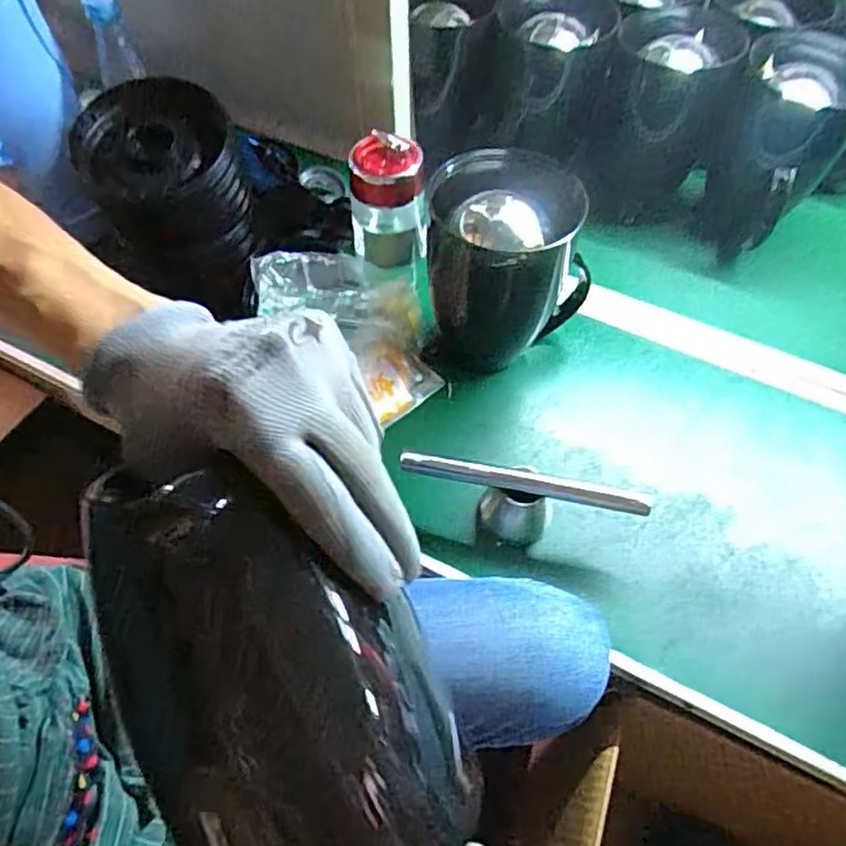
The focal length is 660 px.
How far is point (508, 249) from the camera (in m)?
0.57
